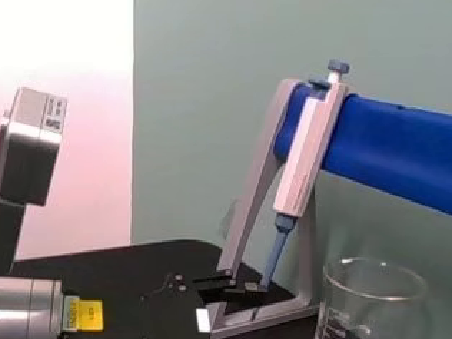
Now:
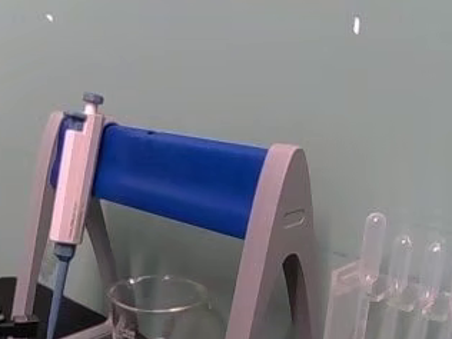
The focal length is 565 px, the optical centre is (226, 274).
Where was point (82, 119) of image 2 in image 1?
[325, 87]
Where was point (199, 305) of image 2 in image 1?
[417, 298]
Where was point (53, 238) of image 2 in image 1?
[276, 207]
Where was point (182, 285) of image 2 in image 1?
[399, 274]
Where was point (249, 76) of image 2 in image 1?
out of view
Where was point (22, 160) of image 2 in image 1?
[224, 127]
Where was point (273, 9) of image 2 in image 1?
out of view
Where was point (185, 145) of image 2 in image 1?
[445, 123]
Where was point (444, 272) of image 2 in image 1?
out of view
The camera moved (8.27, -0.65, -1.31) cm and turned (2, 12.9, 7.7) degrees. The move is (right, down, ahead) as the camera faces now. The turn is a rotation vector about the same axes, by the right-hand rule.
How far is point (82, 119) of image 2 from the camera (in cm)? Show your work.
Match in image 1: (325, 87)
Lens distortion: small
Without the rotation = (325, 87) rotated by (-2, -12.9, -7.7) degrees = (173, 107)
Parallax in x = 173 - 82 = 91 px
Pixels from centre = 173 - 226 = -53 px
Depth = (focal length · move right - pixels from centre · move ahead) / parallax = (565 · 8.27 - (-53) · (-1.31)) / 91 = (4672.55 - 69.43) / 91 = 4603.12 / 91 = 50.6 cm
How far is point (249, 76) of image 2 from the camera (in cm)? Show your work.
Match in image 1: out of view, so can't triangulate
Depth by eye ≈ 50.6 cm
